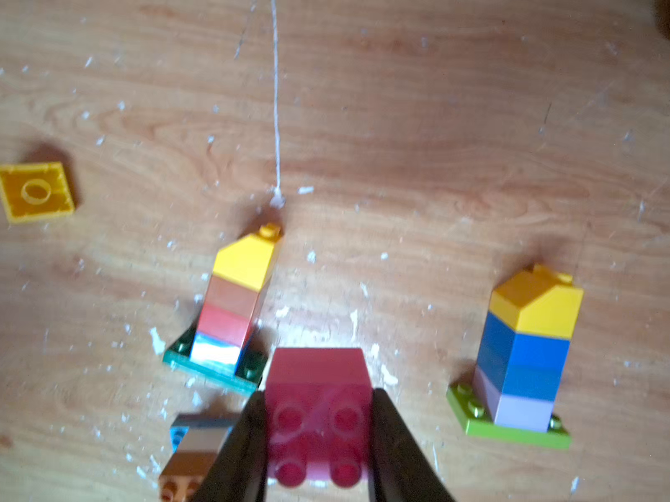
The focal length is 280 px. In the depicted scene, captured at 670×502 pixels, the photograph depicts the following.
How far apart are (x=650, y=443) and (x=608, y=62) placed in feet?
0.817

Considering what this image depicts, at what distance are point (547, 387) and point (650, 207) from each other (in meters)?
0.126

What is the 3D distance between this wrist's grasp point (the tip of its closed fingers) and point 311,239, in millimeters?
116

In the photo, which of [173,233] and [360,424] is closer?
[360,424]

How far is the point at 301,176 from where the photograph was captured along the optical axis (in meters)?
0.189

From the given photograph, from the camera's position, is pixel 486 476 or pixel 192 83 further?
pixel 486 476

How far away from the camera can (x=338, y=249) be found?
0.651 ft

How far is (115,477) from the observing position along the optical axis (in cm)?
23.7

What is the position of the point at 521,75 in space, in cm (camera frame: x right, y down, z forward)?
(11.4, -10.1, 17.8)

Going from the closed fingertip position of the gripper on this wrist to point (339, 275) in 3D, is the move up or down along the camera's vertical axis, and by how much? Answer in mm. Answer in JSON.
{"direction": "up", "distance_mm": 33}

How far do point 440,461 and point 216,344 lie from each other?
0.192m

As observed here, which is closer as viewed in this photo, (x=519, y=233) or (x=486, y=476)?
(x=519, y=233)

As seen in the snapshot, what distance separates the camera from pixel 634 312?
20.4cm

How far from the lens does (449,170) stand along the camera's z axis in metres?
0.188

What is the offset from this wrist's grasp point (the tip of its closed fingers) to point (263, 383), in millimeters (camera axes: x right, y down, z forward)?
(-50, 46, 118)

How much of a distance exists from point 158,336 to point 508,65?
0.299 metres

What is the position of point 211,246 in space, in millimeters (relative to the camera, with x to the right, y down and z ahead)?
(-90, -3, 199)

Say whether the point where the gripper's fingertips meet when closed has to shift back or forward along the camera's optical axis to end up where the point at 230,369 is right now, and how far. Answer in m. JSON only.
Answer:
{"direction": "forward", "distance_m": 0.085}

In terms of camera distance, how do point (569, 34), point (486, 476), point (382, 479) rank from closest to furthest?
point (382, 479) < point (569, 34) < point (486, 476)

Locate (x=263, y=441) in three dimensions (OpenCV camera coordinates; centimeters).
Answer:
(-2.0, 4.9, 7.8)

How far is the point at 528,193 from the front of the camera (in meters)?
0.190

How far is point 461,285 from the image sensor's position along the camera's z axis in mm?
202

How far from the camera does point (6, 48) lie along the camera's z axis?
0.175m

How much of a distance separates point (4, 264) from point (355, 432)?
0.292 m

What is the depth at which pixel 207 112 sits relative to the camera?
0.597ft

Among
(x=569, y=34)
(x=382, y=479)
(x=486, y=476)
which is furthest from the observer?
(x=486, y=476)

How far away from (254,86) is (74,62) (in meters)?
0.125
